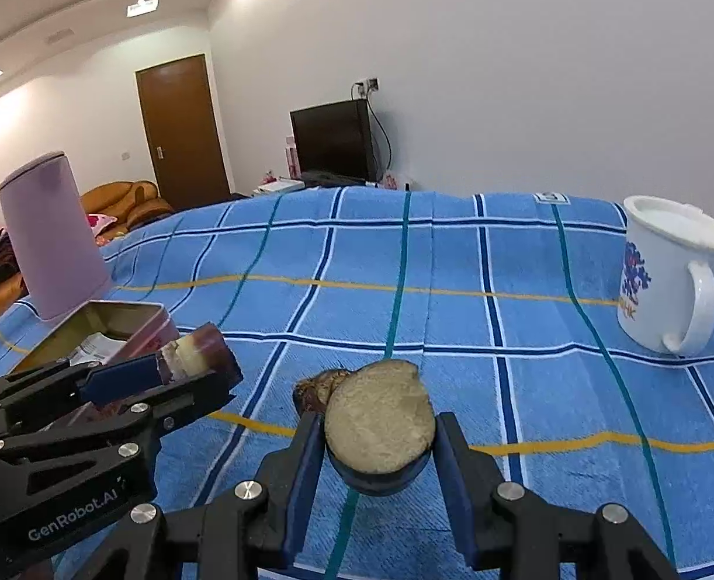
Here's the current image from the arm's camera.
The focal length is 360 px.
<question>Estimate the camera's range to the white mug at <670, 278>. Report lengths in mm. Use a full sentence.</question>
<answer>The white mug at <670, 278> sits 168 millimetres from the camera.</answer>
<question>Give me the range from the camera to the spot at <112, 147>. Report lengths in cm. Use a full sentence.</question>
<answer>The spot at <112, 147> appears at a camera distance of 323.1 centimetres.</answer>
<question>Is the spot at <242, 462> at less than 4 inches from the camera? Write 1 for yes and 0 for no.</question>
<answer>0</answer>
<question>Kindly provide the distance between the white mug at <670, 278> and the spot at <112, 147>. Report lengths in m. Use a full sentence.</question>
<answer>The vector from the white mug at <670, 278> to the spot at <112, 147> has a length of 4.650 metres.</answer>
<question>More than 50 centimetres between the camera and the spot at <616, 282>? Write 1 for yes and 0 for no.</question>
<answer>0</answer>
